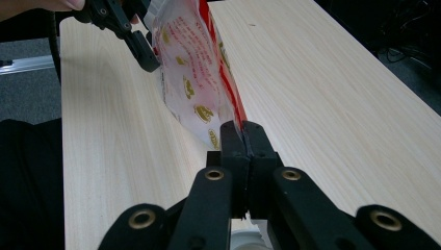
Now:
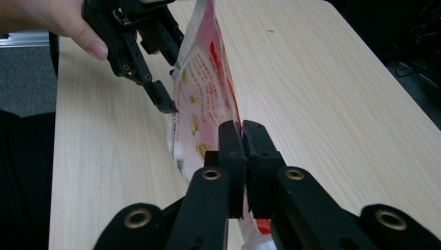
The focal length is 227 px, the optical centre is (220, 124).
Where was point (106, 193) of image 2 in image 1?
[111, 174]
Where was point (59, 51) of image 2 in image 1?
[61, 59]
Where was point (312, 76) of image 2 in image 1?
[294, 60]
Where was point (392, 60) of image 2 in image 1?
[383, 48]
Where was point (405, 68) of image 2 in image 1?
[396, 53]
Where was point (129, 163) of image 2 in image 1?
[130, 147]
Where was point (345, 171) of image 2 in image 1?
[331, 139]
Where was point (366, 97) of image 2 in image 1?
[347, 74]
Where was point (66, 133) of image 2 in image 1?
[71, 128]
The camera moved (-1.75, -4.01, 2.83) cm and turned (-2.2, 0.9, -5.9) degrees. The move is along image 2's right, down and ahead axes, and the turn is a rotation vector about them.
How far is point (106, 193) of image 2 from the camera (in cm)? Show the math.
In image 1: (111, 174)
Lens distortion: small
Corrected for the turn = (111, 174) rotated by (2.2, -0.9, 5.9) degrees = (103, 154)
Shift in y = 154 - 193 = -39 px
Pixels from centre = 154 - 124 = 30 px
Depth = (focal length * move down - pixels from centre * move ahead) / shift = (227 * (-4.01) - 30 * 2.83) / (-39) = (-910.27 - 84.9) / (-39) = -995.17 / (-39) = 25.5 cm
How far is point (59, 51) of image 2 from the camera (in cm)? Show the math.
In image 1: (61, 59)
Lens distortion: small
Corrected for the turn = (61, 59) rotated by (2.2, -0.9, 5.9) degrees = (62, 32)
Shift in y = 32 - 51 = -19 px
Pixels from centre = 32 - 124 = -92 px
Depth = (focal length * move down - pixels from centre * move ahead) / shift = (227 * (-4.01) - (-92) * 2.83) / (-19) = (-910.27 - (-260.36)) / (-19) = -649.91 / (-19) = 34.2 cm
